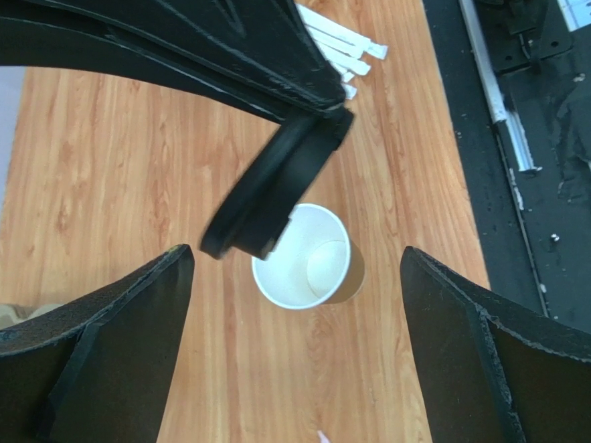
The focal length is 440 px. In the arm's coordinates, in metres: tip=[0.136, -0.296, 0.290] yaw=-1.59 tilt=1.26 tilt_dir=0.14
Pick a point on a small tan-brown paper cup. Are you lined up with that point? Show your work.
Small tan-brown paper cup: pixel (307, 263)
Where the gripper would land, going straight down: (436, 326)
Offset right in the picture: about -0.122 m
Offset up in the picture: about 0.066 m
Picture right, in the arm's axes = (cos(yaw), sin(yaw)) = (cos(-1.59), sin(-1.59)) = (-0.019, -1.000)
Picture up, in the arm's axes = (-sin(yaw), cos(yaw)) = (1.000, -0.019)
Move = offset right * picture right + offset up * picture up = -0.122 * (-0.019, -1.000) + 0.066 * (1.000, -0.019) = (0.068, 0.121) m
New position = tip + move = (0.136, -0.296) + (0.068, 0.121) = (0.204, -0.175) m
Distance to move = sqrt(0.068^2 + 0.121^2) = 0.139 m
Lined up (within 0.02 m)? 0.139 >= 0.02, so no
